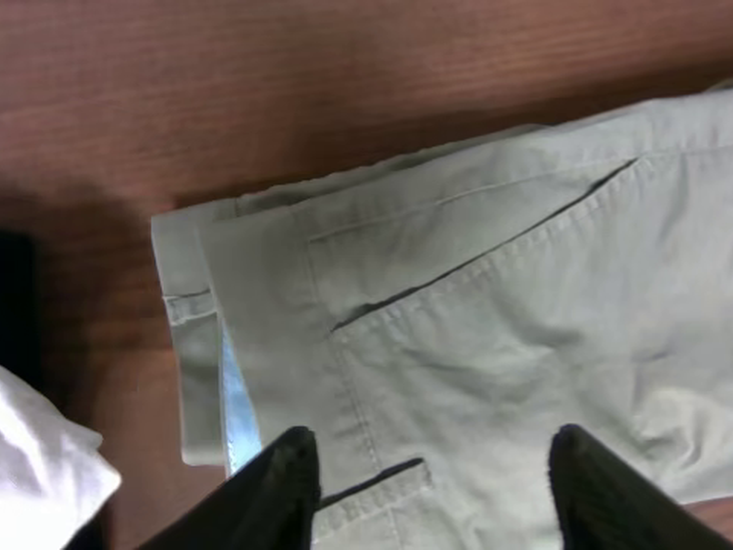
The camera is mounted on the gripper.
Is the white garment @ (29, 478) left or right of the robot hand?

The white garment @ (29, 478)? left.

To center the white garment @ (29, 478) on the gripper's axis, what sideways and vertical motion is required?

Move the gripper 0.101 m left and 0.027 m down.

